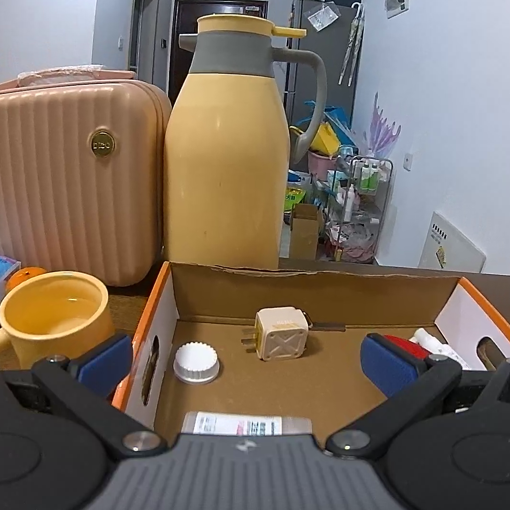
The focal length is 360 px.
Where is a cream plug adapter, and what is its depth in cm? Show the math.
Location: (281, 334)
Endpoints: (254, 336), (309, 329)
Apparent span = √((309 - 254)² + (336 - 329)²) = 55 px
Physical span ≈ 5.0 cm
Distance from the camera = focal length × physical span / apparent span = 360 × 5.0 / 55 = 32.7 cm
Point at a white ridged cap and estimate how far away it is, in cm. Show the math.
Location: (197, 362)
Endpoints: (173, 362), (219, 363)
Apparent span = √((219 - 173)² + (363 - 362)²) = 46 px
Physical span ≈ 3.9 cm
Distance from the camera = focal length × physical span / apparent span = 360 × 3.9 / 46 = 30.5 cm
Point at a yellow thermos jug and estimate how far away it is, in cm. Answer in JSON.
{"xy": [228, 153], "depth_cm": 33.5}
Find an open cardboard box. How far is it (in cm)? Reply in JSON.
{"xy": [197, 292], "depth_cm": 35.4}
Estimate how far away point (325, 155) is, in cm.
240.7
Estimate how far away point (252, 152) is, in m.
0.34
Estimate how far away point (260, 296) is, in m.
0.36
